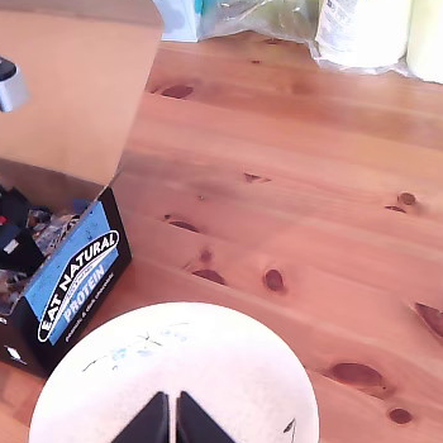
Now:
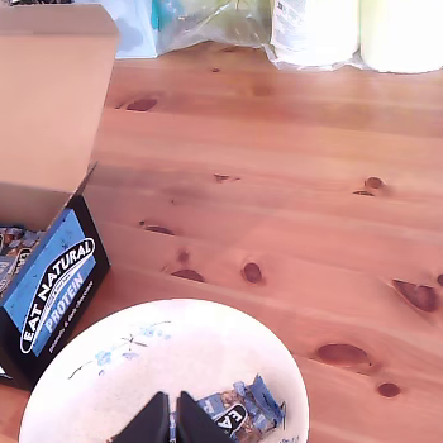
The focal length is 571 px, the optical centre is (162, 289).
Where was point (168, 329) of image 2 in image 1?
[185, 331]
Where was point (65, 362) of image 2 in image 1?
[80, 354]
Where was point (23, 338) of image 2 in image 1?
[41, 327]
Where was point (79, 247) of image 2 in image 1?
[103, 239]
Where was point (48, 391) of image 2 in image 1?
[62, 382]
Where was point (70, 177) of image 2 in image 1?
[101, 169]
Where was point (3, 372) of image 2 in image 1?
[18, 358]
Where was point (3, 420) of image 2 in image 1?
[15, 405]
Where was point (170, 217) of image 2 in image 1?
[196, 213]
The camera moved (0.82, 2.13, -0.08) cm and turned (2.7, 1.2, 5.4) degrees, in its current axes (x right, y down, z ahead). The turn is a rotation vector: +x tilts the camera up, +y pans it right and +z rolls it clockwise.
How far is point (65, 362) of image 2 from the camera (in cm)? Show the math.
Same point in image 1: (80, 354)
Lens distortion: small
Corrected for the turn = (80, 354) rotated by (-2.7, -1.2, -5.4) degrees = (75, 390)
Disparity in y = 390 − 362 = 28 px
Pixels from centre = 390 − 289 = 101 px
Depth = (focal length × move down − pixels from centre × move ahead) / disparity = (571 × 2.13 − 101 × (-0.08)) / 28 = (1216.23 − (-8.08)) / 28 = 1224.31 / 28 = 43.7 cm
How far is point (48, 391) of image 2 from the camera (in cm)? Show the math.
Same point in image 1: (62, 382)
Lens distortion: small
Corrected for the turn = (62, 382) rotated by (-2.7, -1.2, -5.4) degrees = (59, 420)
Disparity in y = 420 − 391 = 29 px
Pixels from centre = 420 − 289 = 131 px
Depth = (focal length × move down − pixels from centre × move ahead) / disparity = (571 × 2.13 − 131 × (-0.08)) / 29 = (1216.23 − (-10.48)) / 29 = 1226.71 / 29 = 42.3 cm
